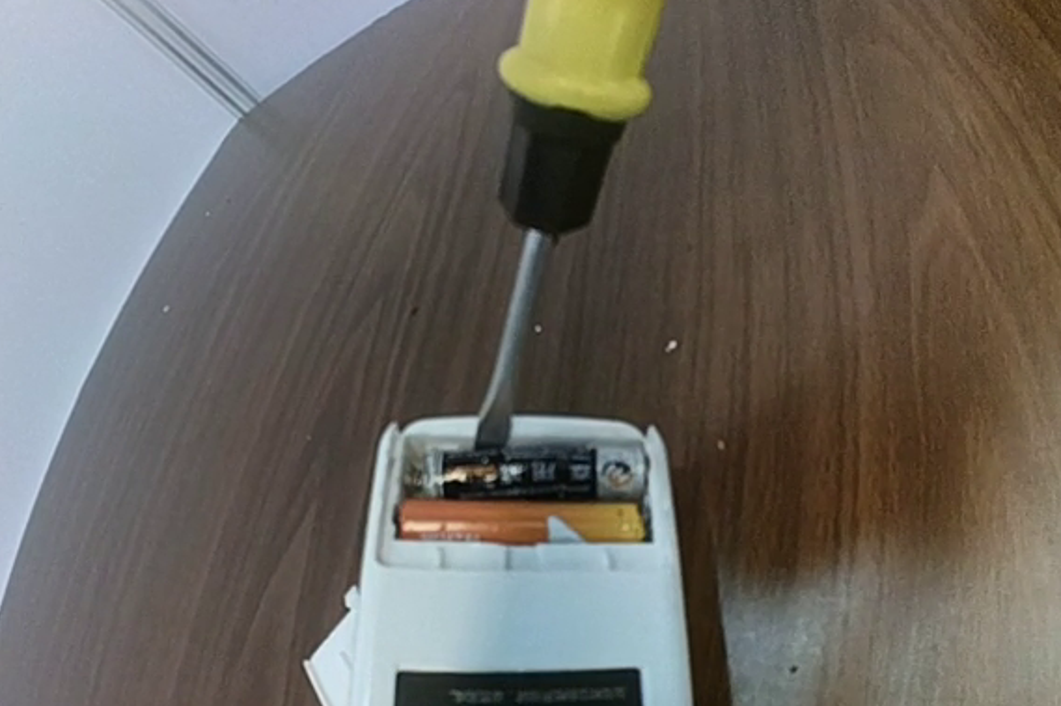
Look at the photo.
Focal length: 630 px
For the dark cylindrical battery at pixel (610,472), the width is 1.0 cm.
Judging from the image, the dark cylindrical battery at pixel (610,472) is about 4.5 cm long.
Going straight from the screwdriver at pixel (577,84) to the dark cylindrical battery at pixel (610,472) covers 7.1 cm.
Of the pair the screwdriver at pixel (577,84) and the orange battery at pixel (506,522), the one farther out is the orange battery.
From the lens, the dark cylindrical battery at pixel (610,472) is about 11.6 cm away.
